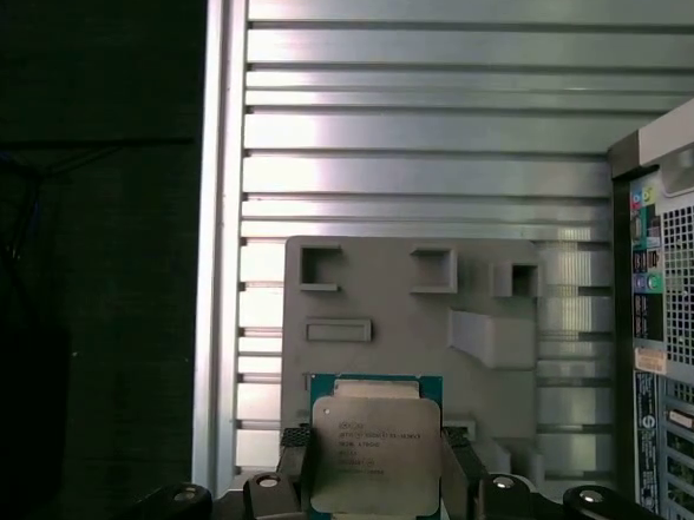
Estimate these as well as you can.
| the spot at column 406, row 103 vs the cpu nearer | cpu |
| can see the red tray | False |
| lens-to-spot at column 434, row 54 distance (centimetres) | 42.4 |
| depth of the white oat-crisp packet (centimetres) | Not in view |
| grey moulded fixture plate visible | True |
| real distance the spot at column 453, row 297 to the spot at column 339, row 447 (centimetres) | 26.8 |
